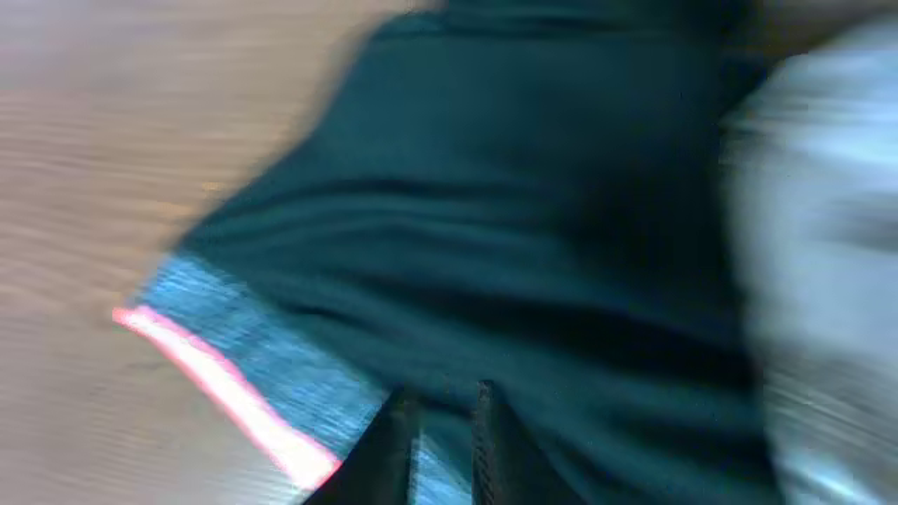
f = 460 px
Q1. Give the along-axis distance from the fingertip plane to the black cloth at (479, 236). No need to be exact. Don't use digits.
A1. five inches

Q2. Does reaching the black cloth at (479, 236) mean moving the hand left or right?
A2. right

